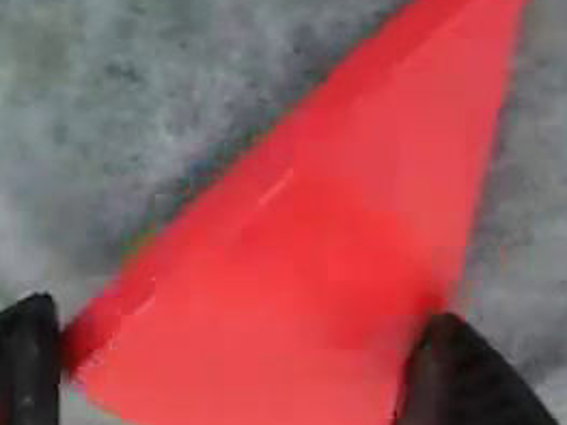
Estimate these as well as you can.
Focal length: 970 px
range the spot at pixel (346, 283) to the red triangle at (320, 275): 0.4 centimetres
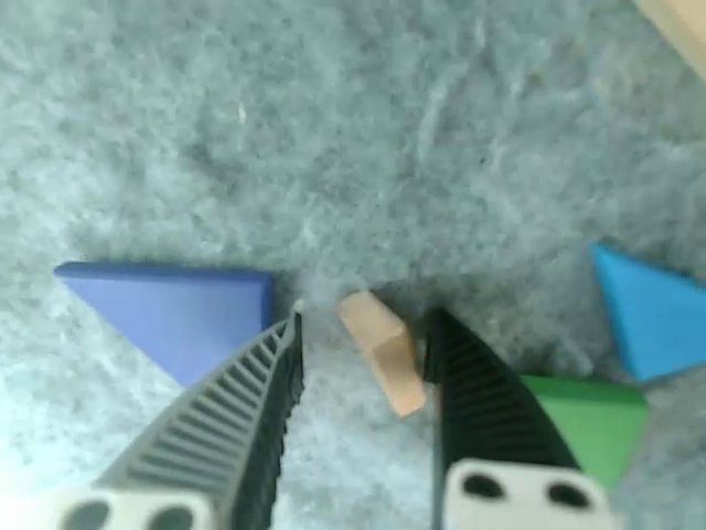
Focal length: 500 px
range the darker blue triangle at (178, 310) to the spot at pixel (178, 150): 3.8 centimetres
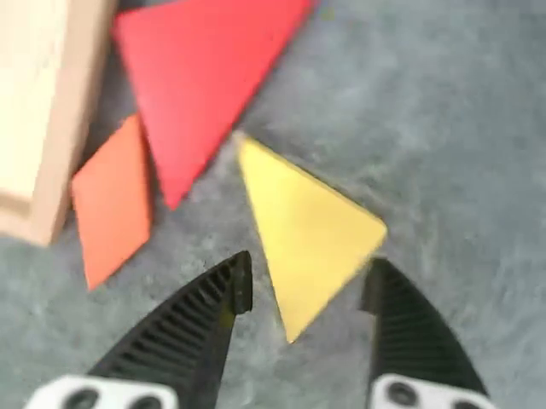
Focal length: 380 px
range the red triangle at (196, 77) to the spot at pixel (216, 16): 2.0 centimetres
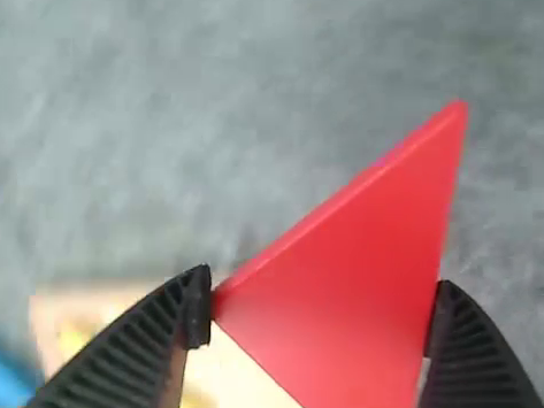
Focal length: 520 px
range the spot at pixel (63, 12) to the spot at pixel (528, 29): 14.8 centimetres
